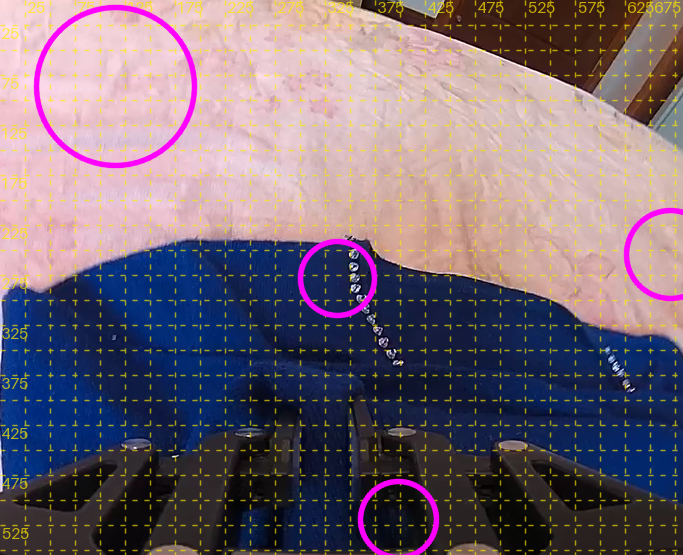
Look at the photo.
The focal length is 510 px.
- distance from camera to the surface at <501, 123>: 449 millimetres
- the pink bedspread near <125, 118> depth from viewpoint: 281 millimetres
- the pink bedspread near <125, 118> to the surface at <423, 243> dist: 196 millimetres
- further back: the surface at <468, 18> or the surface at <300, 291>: the surface at <468, 18>
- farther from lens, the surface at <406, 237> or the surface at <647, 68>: the surface at <647, 68>
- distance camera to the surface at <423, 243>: 301 millimetres
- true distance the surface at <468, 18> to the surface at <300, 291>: 2230 millimetres
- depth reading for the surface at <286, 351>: 215 millimetres
